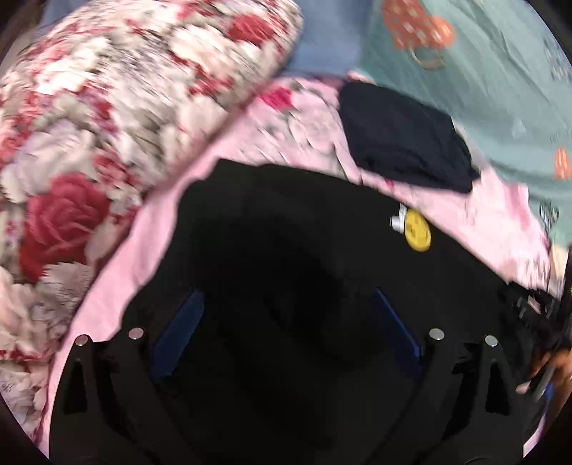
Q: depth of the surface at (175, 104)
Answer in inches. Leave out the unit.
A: 5.6
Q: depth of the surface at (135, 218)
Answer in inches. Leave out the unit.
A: 6.0
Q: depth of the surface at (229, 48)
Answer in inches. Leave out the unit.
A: 6.7
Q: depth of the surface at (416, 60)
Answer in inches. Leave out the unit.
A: 11.4
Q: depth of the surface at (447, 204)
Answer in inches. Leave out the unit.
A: 9.8
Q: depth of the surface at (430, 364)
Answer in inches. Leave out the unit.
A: 1.9
